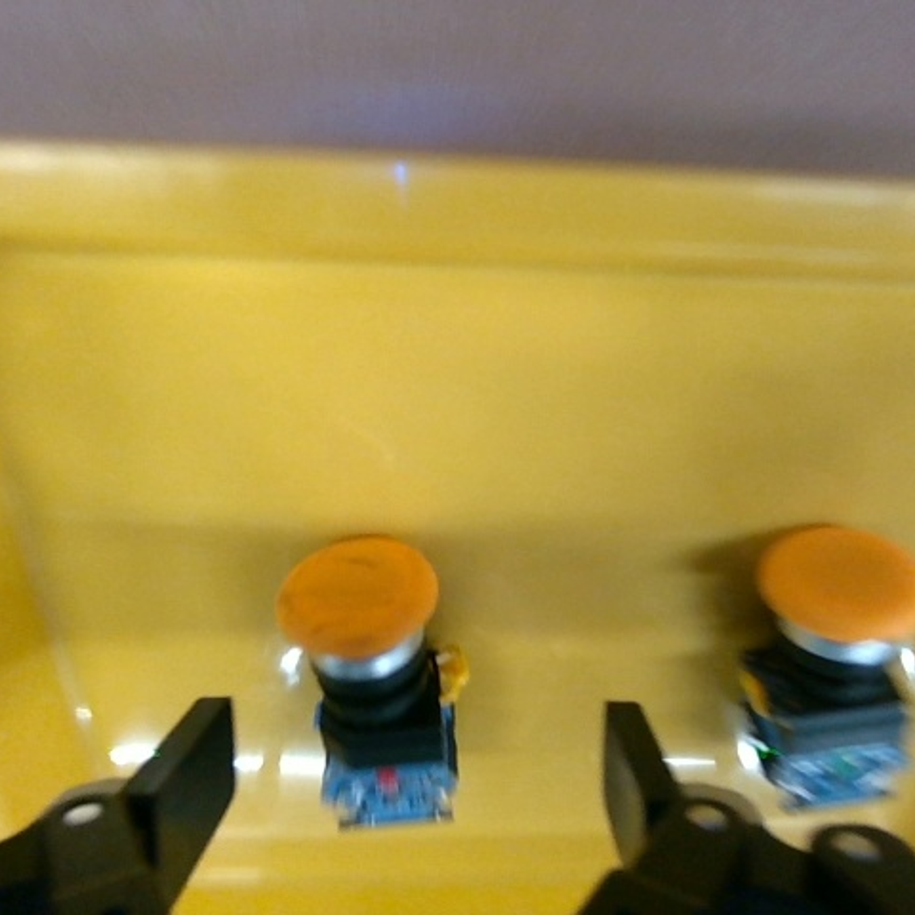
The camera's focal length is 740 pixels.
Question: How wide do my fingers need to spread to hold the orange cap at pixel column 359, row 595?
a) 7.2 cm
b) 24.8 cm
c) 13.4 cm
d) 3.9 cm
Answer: d

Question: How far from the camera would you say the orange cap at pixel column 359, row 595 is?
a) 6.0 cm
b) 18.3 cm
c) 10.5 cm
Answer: b

